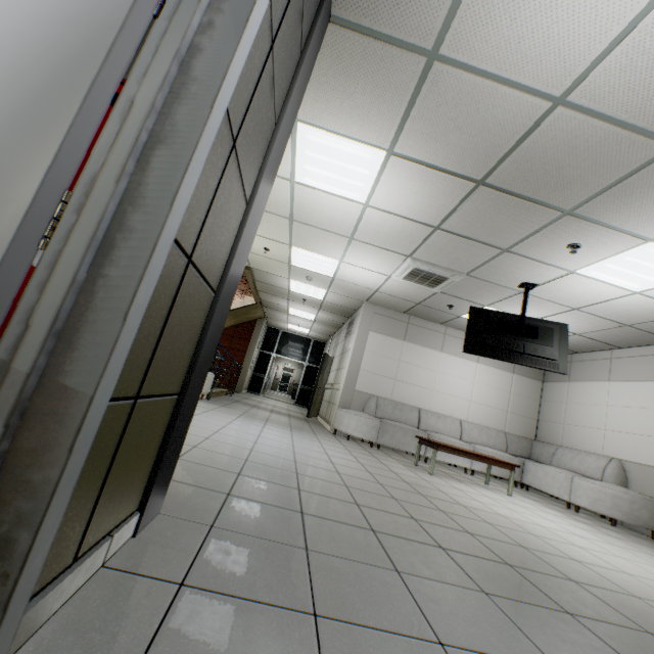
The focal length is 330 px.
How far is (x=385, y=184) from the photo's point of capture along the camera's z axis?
3816 mm

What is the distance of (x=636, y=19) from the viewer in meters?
1.89

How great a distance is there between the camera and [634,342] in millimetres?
6258

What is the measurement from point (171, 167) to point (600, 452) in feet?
28.4

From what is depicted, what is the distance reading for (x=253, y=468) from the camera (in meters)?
2.91

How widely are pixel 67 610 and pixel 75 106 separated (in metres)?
1.38

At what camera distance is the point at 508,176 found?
3.22 meters

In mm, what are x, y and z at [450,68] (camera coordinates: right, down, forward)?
(907, -1900, 2408)

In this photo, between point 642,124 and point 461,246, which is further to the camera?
point 461,246

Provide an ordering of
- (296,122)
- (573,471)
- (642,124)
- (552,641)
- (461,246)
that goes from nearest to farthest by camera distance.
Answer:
1. (552,641)
2. (642,124)
3. (296,122)
4. (461,246)
5. (573,471)

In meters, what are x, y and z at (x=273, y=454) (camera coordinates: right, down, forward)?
(-0.61, 1.44, 3.70)

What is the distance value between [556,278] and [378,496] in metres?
4.07

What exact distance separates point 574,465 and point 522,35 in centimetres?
755

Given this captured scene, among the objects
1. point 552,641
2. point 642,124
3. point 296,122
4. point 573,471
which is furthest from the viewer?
point 573,471

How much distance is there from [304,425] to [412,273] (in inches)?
166

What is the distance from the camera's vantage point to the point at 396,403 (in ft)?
25.6

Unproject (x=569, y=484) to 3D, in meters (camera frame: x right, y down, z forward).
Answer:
(4.43, 2.88, 5.96)

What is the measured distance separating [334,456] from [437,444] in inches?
76.4

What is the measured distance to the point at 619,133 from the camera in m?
2.53

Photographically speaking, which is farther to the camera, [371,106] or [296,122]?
[296,122]

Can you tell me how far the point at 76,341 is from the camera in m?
0.80

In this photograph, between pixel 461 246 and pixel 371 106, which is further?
pixel 461 246

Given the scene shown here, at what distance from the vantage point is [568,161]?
289 cm
